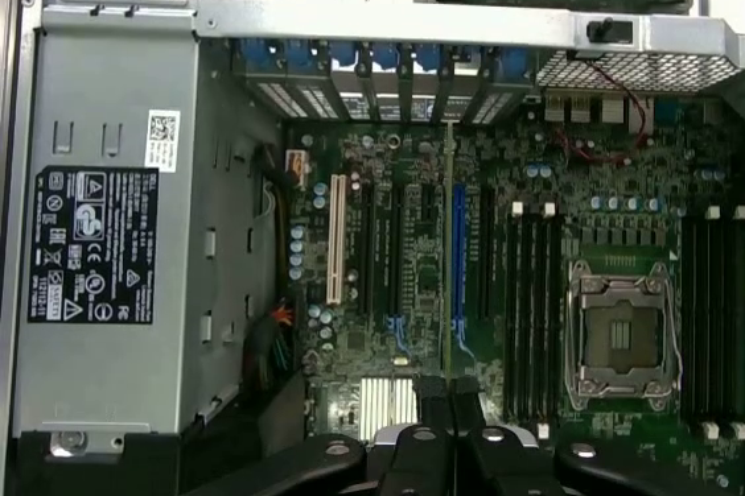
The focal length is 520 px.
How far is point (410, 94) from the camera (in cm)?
28.7
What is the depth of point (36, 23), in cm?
21.1
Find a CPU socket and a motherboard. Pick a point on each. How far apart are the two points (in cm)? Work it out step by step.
CPU socket: pixel (624, 355), depth ≈ 35.7 cm
Motherboard: pixel (523, 256), depth ≈ 36.0 cm
Difference across the image ≈ 9.7 cm
Depth difference = 36.0 - 35.7 = 0.3 cm
Total distance = √(difference across the image² + depth difference²) = √(9.7² + 0.3²) = 9.7 cm
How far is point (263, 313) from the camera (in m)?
0.327
